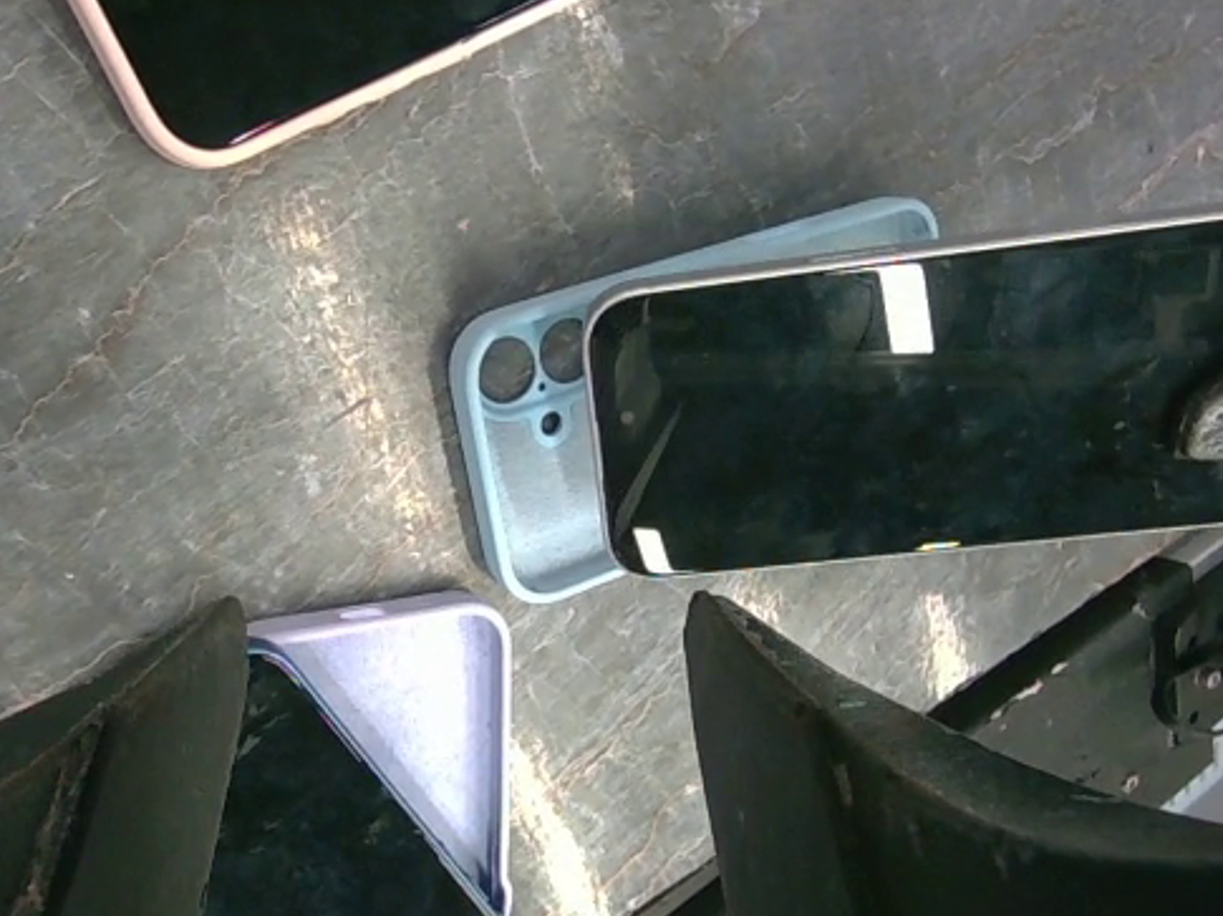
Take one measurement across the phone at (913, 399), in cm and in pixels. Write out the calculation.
Physical span: about 12.6 cm
Endpoints: (596, 434), (1220, 367)
Apparent span = sqrt((1220 - 596)^2 + (434 - 367)^2) = 628 px
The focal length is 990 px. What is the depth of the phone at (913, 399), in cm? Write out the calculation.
Depth = focal length * physical span / apparent span = 990 * 12.6 / 628 = 19.9 cm
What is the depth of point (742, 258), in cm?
26.3
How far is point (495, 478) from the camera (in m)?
0.25
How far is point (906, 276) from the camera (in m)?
0.19
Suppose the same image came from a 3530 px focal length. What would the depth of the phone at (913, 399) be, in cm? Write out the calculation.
Depth = focal length * physical span / apparent span = 3530 * 12.6 / 628 = 70.8 cm
